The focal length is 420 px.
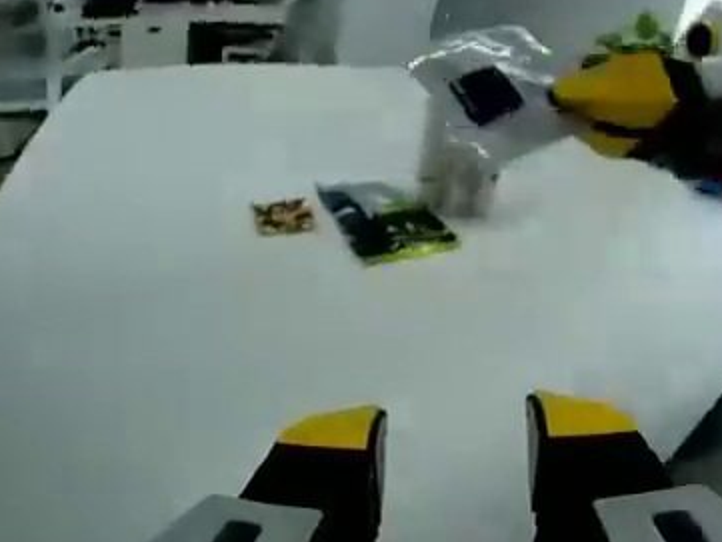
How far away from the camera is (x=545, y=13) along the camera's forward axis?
2308mm

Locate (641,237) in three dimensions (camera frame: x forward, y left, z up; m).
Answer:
(0.505, -0.392, 0.038)

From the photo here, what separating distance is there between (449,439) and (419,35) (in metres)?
3.125

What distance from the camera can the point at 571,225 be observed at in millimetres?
506

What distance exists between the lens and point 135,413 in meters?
0.241

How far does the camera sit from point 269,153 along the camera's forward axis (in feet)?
1.878

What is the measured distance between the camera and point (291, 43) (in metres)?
1.939

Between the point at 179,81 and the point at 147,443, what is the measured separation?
2.757ft

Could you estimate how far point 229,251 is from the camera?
0.386 meters

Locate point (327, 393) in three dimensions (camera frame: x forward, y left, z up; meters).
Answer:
(0.278, 0.025, -0.082)

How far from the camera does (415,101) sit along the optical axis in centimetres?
90.2

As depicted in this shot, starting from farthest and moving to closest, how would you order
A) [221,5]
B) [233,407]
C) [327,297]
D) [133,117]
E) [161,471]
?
[221,5] → [133,117] → [327,297] → [233,407] → [161,471]

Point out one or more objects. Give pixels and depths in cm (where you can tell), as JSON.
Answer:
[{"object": "white table", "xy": [107, 327], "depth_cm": 29.0}, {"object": "clear plastic packet", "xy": [483, 91]}, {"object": "green-and-black sachet", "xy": [389, 227], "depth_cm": 44.3}, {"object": "small brown sachet", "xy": [281, 213], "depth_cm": 44.8}]

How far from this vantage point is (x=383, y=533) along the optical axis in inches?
7.98

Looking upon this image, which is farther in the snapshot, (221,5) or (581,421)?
(221,5)

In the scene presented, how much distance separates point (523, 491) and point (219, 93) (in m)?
0.832

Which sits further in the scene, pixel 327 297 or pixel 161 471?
pixel 327 297

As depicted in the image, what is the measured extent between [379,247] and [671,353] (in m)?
0.305
